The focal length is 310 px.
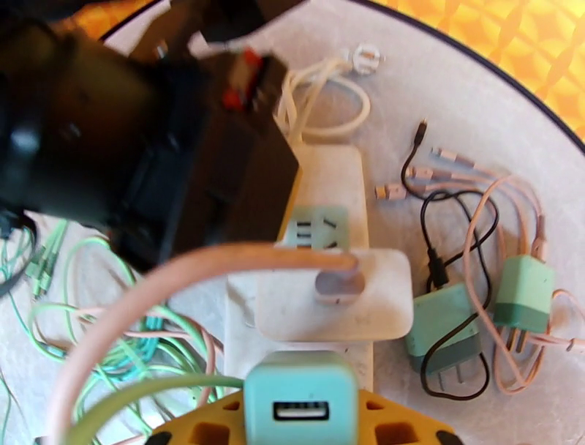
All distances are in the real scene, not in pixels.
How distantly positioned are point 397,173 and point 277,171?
0.413 feet

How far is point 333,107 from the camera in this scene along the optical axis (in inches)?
9.22

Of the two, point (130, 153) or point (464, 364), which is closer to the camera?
point (130, 153)

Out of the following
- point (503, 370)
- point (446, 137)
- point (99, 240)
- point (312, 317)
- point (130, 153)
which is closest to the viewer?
point (130, 153)

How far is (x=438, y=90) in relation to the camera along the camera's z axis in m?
0.245

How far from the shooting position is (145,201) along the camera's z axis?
0.073 meters

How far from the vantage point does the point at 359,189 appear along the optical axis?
0.176 metres

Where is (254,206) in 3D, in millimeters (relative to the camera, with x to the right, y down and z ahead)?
(-17, -12, 109)

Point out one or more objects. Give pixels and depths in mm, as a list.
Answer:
- teal plug (298,395): 59 mm
- white adapter (328,293): 96 mm
- strip (328,182): 177 mm

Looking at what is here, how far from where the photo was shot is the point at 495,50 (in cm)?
25.9

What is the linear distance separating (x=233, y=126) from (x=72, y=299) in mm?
214

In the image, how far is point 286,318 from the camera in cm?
9.9

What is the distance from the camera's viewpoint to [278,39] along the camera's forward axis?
10.57 inches

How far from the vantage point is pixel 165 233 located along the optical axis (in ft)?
0.201

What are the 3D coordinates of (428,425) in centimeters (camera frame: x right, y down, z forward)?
(3.3, 4.8, 6.3)

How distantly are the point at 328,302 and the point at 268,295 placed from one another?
20 millimetres

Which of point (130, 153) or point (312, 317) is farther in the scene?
point (312, 317)

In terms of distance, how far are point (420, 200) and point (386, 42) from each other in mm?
195
